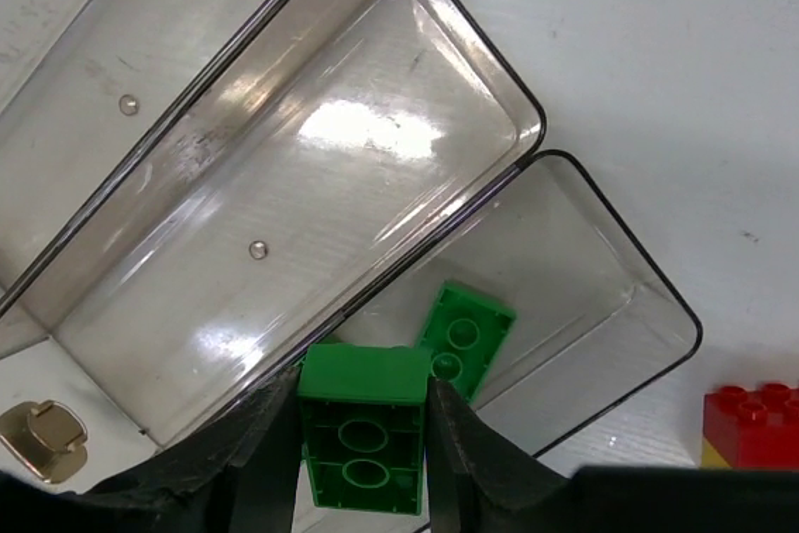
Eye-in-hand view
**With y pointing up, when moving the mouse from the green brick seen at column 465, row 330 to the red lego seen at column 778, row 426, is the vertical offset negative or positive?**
negative

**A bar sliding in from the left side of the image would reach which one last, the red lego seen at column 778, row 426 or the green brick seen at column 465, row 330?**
the red lego

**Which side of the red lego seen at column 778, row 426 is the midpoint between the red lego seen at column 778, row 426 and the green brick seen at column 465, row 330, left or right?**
left

